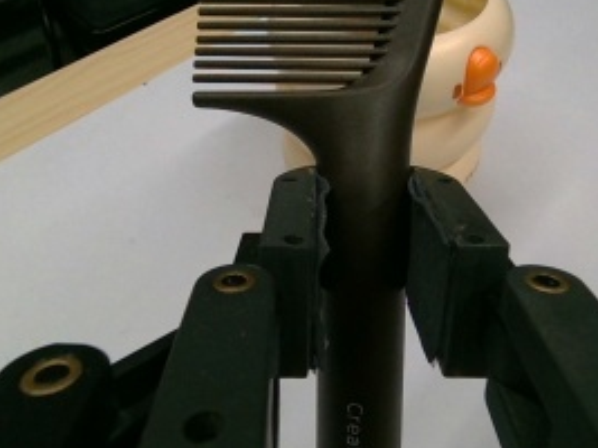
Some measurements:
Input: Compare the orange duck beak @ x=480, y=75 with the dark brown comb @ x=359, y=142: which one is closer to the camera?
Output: the dark brown comb
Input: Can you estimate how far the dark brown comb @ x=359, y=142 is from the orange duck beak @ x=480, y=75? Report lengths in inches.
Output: 3.9 in
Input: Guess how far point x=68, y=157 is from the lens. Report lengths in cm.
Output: 28.9 cm
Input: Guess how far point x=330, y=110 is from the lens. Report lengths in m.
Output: 0.095 m
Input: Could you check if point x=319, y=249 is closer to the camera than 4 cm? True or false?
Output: false
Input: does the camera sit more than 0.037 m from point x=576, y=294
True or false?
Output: true
